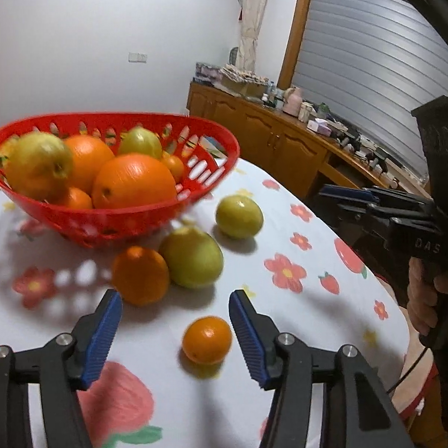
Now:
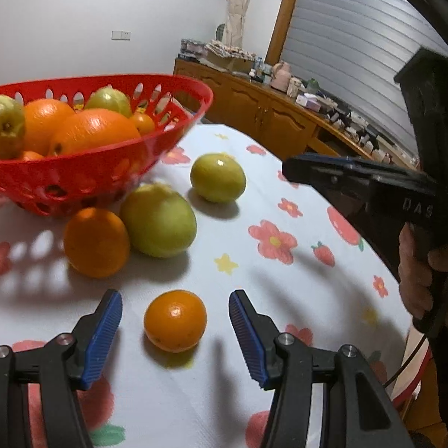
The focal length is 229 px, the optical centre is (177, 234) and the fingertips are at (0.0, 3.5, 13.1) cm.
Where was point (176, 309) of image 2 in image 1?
[210, 331]
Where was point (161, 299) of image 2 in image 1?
[197, 323]
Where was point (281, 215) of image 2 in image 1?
[293, 249]
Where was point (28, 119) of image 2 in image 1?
[74, 159]
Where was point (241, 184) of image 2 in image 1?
[259, 223]
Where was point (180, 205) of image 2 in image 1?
[212, 246]
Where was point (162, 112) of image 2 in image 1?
[190, 155]
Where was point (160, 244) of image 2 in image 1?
[194, 279]
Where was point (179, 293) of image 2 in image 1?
[211, 318]
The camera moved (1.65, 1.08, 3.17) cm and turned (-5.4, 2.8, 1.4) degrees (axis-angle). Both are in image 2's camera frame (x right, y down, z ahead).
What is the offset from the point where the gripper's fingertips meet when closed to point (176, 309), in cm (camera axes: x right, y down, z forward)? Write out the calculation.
Match in image 1: (210, 331)
Lens distortion: too large to triangulate
Estimated depth ≈ 11.5 cm
Right of the camera = (x - centre x) * depth / focal length = (176 - 177) * 11.5 / 229 = -0.1 cm
Down from the camera = (y - centre y) * depth / focal length = (309 - 234) * 11.5 / 229 = 3.8 cm
From the fingertips = (right, down, depth) - fingertips = (-0.1, 3.8, 11.5) - (0.0, 3.5, 13.1) = (-0.1, 0.3, -1.6) cm
If I closed now, would that point be between the fingertips? yes
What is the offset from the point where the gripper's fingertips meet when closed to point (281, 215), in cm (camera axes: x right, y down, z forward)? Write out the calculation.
Match in image 1: (293, 249)
Lens distortion: too large to triangulate
Estimated depth ≈ 24.2 cm
Right of the camera ≈ 12.0 cm
Down from the camera ≈ -2.2 cm
From the fingertips = (right, down, depth) - fingertips = (12.0, -2.2, 24.2) - (0.0, 3.5, 13.1) = (12.0, -5.7, 11.1) cm
If I closed now, would that point be between the fingertips? no
